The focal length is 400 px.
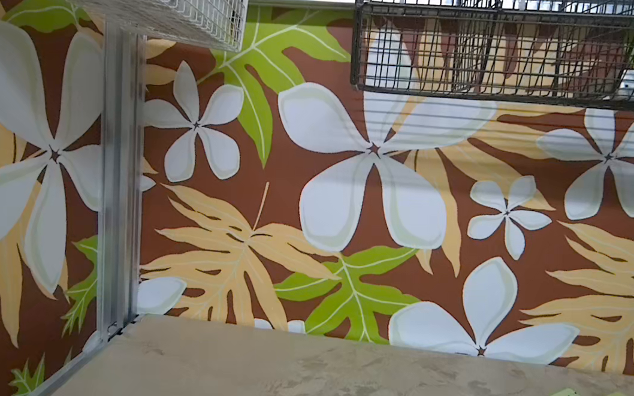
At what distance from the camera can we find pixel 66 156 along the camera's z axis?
0.414 m

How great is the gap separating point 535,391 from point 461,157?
23.4 cm

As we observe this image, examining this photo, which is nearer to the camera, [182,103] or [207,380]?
[207,380]

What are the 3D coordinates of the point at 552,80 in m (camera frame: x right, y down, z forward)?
(0.233, -0.109, 0.395)

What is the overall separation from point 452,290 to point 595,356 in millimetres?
186

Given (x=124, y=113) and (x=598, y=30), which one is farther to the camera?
(x=124, y=113)

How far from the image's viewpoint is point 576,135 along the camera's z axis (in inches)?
17.82

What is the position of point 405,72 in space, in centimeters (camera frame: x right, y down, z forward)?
(9.6, -12.8, 43.3)

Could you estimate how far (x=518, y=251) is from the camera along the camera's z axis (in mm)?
479

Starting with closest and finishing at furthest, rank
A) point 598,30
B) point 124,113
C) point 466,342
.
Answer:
point 598,30 < point 124,113 < point 466,342

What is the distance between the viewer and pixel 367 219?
0.483 meters

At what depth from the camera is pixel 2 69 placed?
33.4 cm

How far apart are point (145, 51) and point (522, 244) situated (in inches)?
19.28

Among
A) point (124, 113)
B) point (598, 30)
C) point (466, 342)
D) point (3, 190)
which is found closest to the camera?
point (3, 190)

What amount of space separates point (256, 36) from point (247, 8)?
0.123 feet

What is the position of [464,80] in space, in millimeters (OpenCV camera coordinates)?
(156, -117, 422)

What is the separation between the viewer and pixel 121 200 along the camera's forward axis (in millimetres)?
472

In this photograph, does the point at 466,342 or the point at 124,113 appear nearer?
the point at 124,113

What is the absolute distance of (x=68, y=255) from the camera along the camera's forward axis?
0.426 metres

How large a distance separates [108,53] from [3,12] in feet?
0.387

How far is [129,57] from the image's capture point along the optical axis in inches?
17.62

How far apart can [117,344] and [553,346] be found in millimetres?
497

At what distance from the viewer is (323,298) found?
1.639ft
